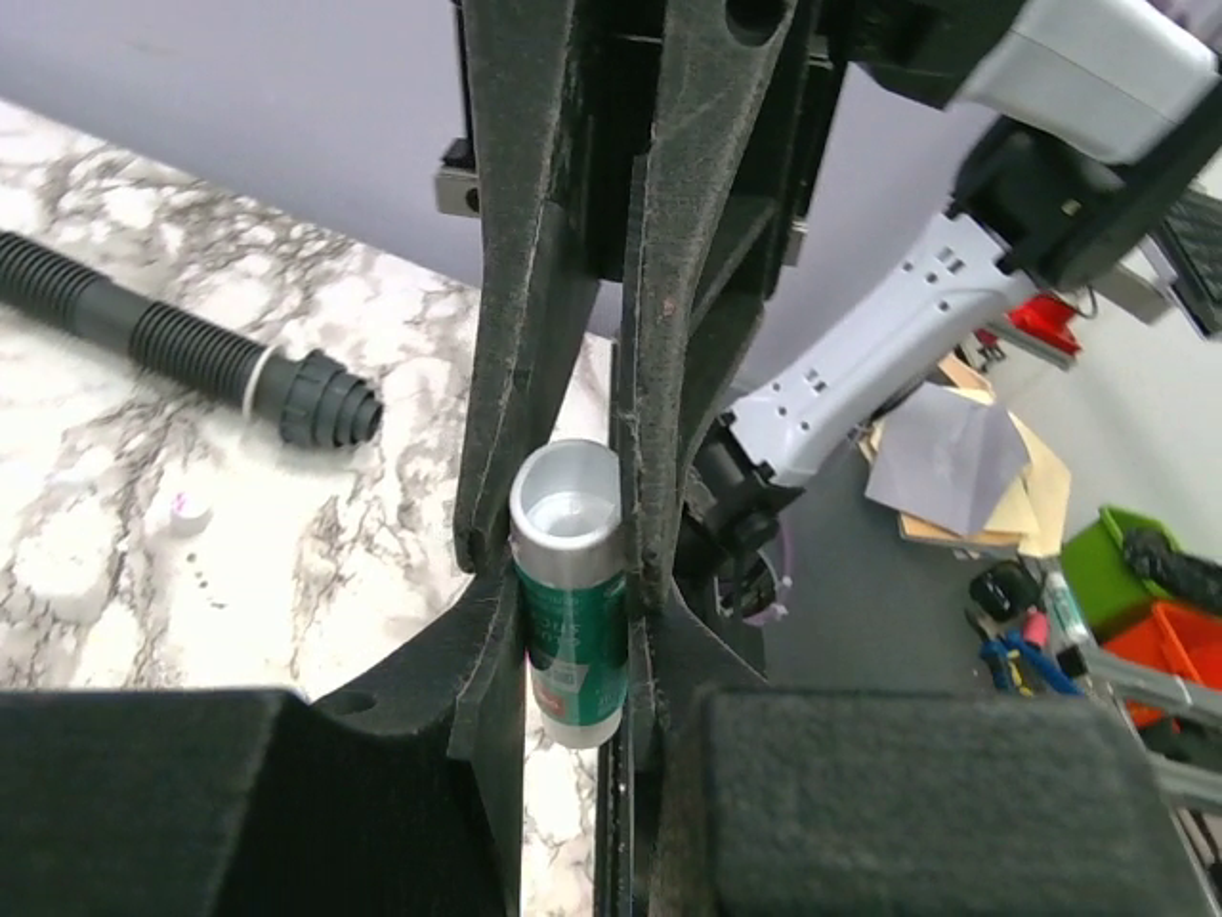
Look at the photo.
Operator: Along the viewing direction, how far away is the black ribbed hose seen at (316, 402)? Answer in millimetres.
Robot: 495
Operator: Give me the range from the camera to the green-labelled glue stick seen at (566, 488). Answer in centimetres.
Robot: 11.5
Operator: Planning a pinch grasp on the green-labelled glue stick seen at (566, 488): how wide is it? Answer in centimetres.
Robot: 1.5
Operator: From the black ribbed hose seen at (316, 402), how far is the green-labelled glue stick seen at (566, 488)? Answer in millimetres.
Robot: 429
